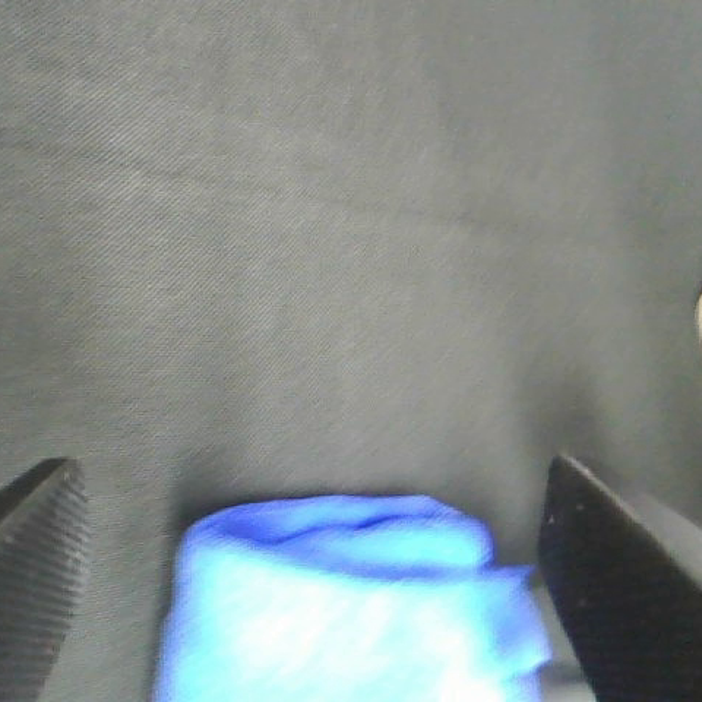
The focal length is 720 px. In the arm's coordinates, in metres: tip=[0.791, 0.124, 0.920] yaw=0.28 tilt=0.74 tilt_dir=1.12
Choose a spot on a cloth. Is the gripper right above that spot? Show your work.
Cloth: pixel (313, 598)
Where the gripper would land: (51, 468)
Offset right in the picture: about 0.092 m
Offset up in the picture: about -0.049 m
Picture right, in the arm's axes = (cos(yaw), sin(yaw)) = (cos(0.28), sin(0.28)) = (0.961, 0.276)
Picture up, in the arm's axes = (-sin(yaw), cos(yaw)) = (-0.276, 0.961)
Move = offset right * picture right + offset up * picture up = 0.092 * (0.961, 0.276) + (-0.049) * (-0.276, 0.961) = (0.102, -0.022) m
Goal = tip + move = (0.791, 0.124) + (0.102, -0.022) = (0.893, 0.102) m
Length of the move = sqrt(0.102^2 + (-0.022)^2) = 0.104 m
Lined up (within 0.02 m)? 0.104 >= 0.02, so no
